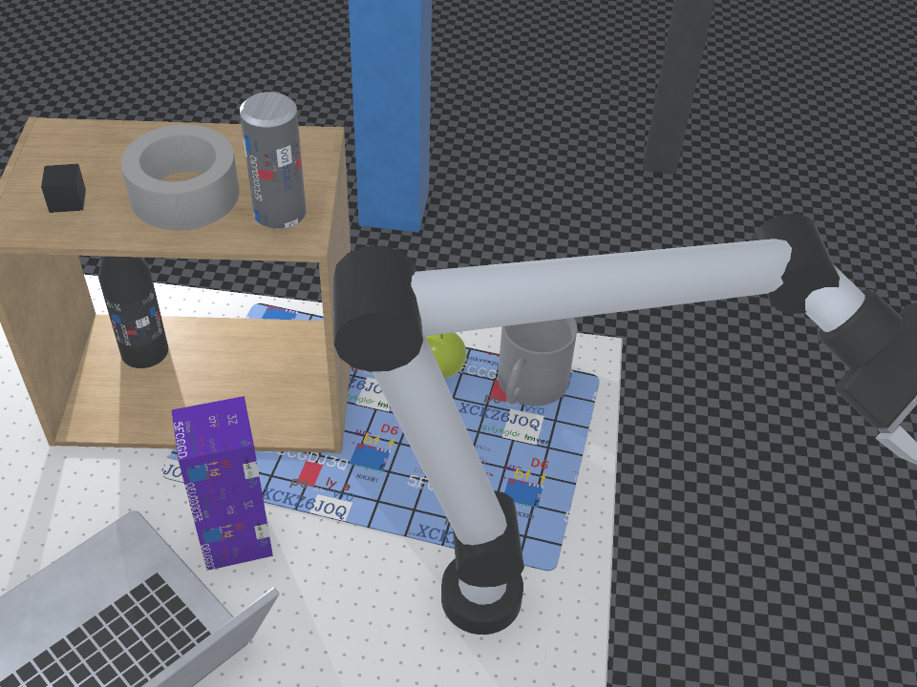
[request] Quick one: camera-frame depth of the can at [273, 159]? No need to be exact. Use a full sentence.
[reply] The depth of the can at [273, 159] is 1.0 meters.
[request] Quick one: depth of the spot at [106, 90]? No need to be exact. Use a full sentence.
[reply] The depth of the spot at [106, 90] is 3.1 meters.
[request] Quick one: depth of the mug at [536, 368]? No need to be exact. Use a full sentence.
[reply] The depth of the mug at [536, 368] is 1.3 meters.
